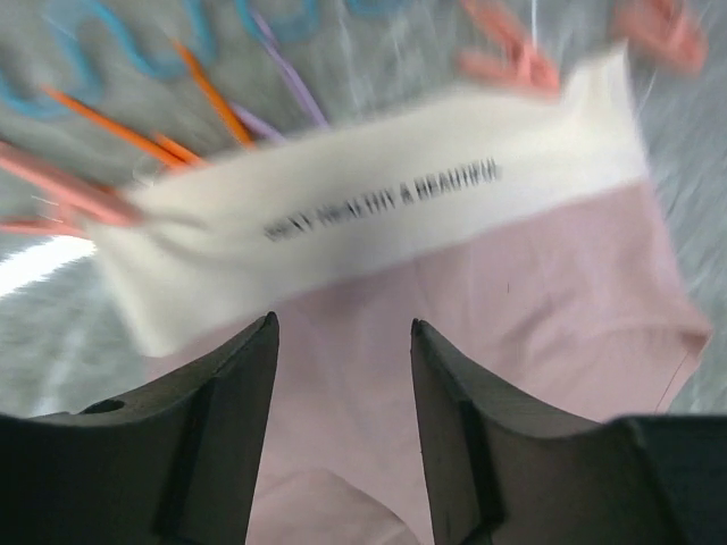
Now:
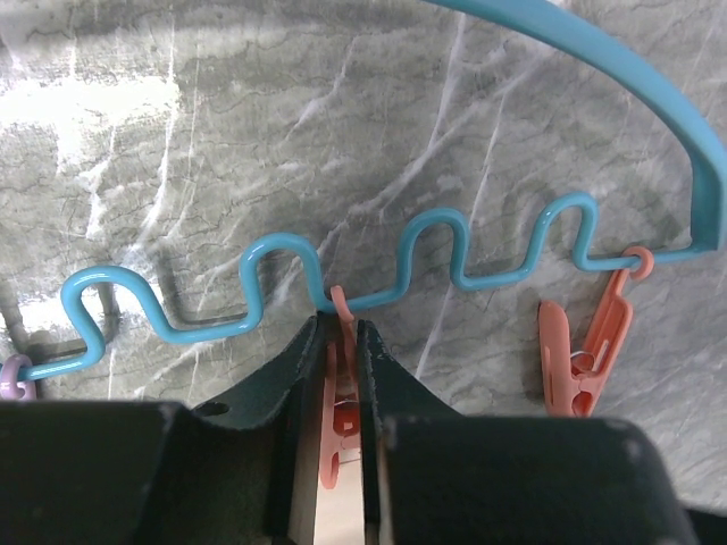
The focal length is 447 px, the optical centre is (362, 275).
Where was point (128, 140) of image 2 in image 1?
out of view
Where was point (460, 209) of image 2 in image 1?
out of view
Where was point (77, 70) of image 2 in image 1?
out of view
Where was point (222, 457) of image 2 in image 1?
on the gripper
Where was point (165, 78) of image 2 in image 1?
out of view
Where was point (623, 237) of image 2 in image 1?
out of view
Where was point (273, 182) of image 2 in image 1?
out of view
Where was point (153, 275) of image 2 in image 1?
out of view
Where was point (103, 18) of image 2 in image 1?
out of view
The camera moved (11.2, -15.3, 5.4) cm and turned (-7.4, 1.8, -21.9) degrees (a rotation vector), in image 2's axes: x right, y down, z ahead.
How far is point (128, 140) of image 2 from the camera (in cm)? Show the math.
In image 1: out of view, so can't triangulate
Depth by eye ≈ 12.1 cm
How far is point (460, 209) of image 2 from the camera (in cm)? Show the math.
In image 1: out of view, so can't triangulate
Depth by eye ≈ 15.0 cm
